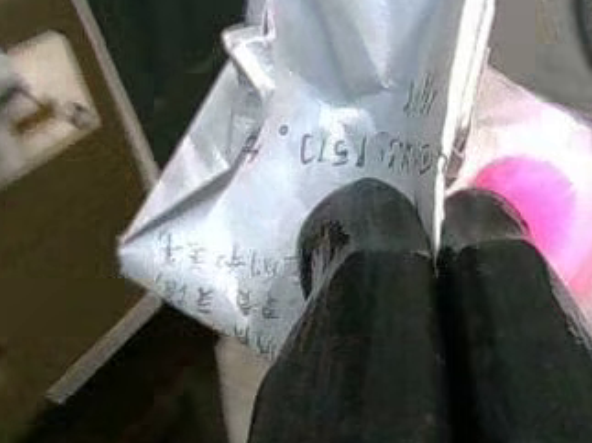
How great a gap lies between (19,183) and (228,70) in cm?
25.7

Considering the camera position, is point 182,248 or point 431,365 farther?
point 182,248

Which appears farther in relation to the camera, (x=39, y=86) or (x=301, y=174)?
(x=39, y=86)

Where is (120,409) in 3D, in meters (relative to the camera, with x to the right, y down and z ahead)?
(-0.114, 0.122, 0.505)

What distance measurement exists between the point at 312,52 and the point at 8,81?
0.701 ft

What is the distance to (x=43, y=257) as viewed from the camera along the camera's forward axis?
0.38 meters

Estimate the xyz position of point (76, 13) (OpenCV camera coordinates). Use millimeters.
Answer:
(-112, -107, 389)

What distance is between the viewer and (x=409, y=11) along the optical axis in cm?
11.4

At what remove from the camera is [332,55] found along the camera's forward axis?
0.12 m

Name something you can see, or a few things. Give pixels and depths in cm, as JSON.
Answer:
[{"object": "crumpled silver wrapper", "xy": [323, 101], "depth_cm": 12.6}]

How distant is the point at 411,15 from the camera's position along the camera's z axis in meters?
0.11

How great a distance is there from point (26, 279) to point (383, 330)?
339mm

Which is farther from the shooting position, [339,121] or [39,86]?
[39,86]

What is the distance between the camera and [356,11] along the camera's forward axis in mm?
118

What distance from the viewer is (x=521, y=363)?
0.204ft

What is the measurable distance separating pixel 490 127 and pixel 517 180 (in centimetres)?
1.2

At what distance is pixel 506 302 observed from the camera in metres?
0.07

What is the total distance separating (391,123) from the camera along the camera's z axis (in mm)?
119
